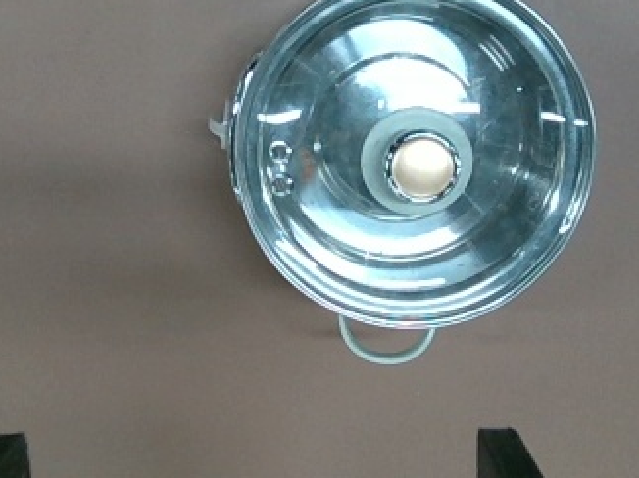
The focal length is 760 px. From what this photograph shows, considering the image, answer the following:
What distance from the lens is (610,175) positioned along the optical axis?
0.640m

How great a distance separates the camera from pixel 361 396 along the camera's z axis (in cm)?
68.8

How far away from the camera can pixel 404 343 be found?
67.4cm

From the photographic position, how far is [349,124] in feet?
1.906

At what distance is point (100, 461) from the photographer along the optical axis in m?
0.704

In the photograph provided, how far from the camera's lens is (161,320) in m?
0.672

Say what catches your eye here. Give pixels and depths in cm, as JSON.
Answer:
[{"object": "lidded pot", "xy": [412, 171], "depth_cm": 45.4}]

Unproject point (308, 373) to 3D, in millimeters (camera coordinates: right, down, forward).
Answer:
(-10, 117, 684)

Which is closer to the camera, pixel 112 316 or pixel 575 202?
pixel 575 202

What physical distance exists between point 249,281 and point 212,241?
4.7cm

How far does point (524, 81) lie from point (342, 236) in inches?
6.80

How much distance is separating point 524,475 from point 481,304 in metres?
0.402

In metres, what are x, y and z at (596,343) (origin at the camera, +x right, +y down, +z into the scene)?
(0.241, 0.090, 0.675)

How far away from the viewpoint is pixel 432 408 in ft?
2.266

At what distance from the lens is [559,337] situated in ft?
2.211

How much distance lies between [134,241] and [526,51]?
35.9 centimetres

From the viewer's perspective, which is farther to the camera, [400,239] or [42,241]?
[42,241]

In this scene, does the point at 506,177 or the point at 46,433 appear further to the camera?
the point at 46,433
